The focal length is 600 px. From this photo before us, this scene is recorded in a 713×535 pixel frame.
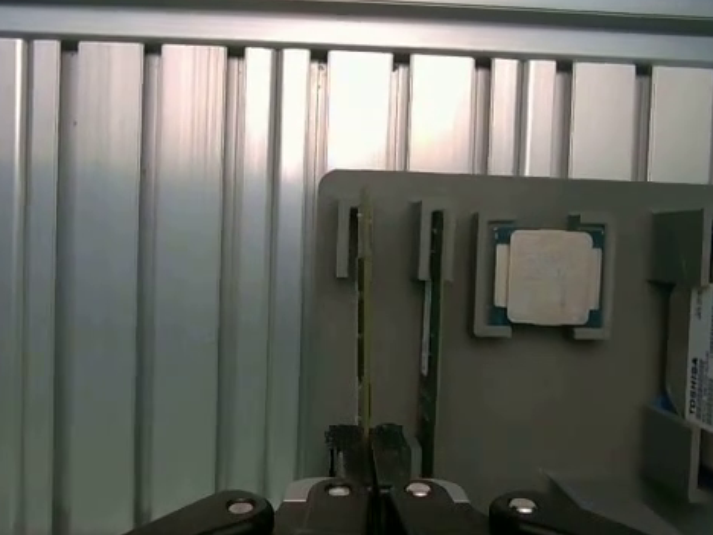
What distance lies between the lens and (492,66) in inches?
11.52

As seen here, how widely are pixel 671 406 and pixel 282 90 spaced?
23.6cm

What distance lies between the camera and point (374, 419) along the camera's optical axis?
0.933 ft

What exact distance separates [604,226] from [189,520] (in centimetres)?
23.9

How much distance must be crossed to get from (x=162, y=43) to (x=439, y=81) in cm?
13.5

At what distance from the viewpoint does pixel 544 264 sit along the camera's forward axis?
0.901 feet

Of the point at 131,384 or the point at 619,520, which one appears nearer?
the point at 619,520

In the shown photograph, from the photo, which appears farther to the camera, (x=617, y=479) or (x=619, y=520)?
(x=617, y=479)

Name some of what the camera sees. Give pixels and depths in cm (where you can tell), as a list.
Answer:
- twin stick (428, 302): 27.3 cm
- silver processor chip (550, 275): 27.5 cm
- edge-on ram (363, 331)

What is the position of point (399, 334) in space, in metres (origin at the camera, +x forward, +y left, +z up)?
(0.285, -0.020, -0.032)

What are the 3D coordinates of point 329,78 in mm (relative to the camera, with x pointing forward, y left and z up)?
(287, 13, 91)

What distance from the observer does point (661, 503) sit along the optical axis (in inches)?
11.62

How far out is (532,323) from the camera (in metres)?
0.288

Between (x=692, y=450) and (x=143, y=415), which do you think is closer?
(x=692, y=450)

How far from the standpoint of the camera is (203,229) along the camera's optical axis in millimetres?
286

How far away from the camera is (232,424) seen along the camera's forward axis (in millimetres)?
289

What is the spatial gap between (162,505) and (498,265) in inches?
7.77

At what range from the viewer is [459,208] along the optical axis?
0.284 metres
